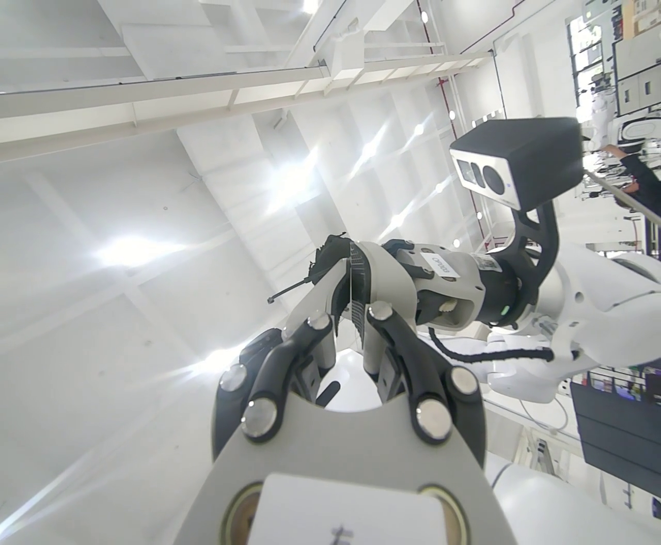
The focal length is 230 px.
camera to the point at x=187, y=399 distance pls About 233.5 centimeters.
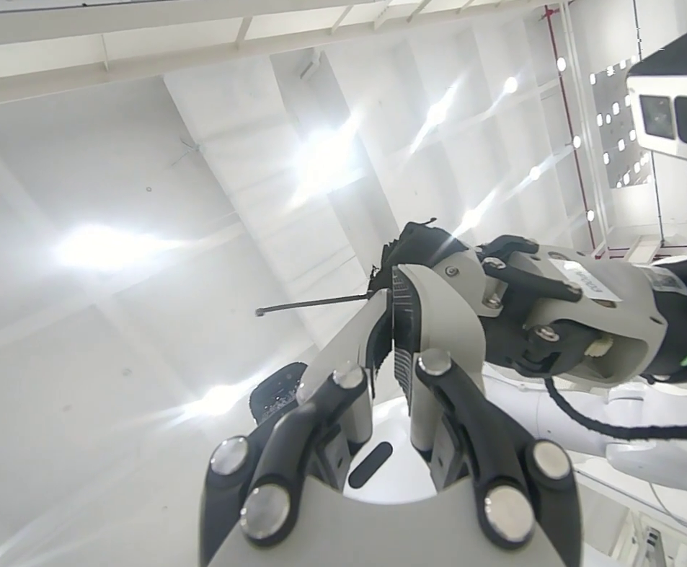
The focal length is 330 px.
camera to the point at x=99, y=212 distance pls About 242.2 centimeters.
